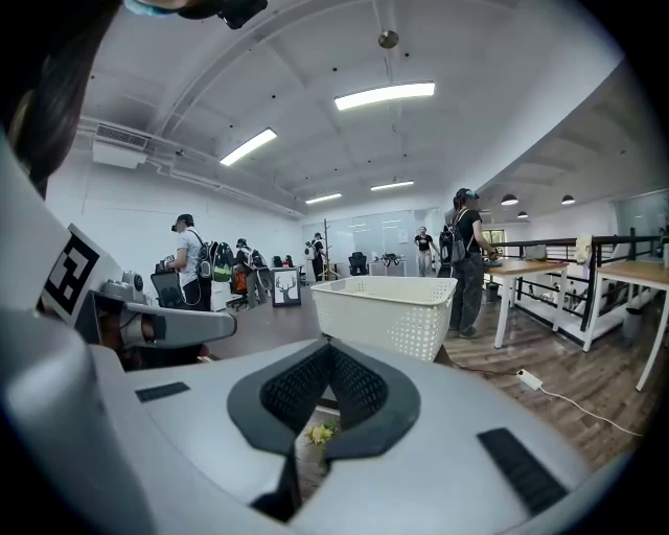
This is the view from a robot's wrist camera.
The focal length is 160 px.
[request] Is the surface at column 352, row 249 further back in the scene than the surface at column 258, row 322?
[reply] yes
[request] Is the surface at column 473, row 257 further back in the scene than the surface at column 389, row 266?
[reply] no
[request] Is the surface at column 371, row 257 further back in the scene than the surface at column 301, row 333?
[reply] yes
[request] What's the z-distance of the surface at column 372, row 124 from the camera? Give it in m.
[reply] About 2.71 meters from the camera.
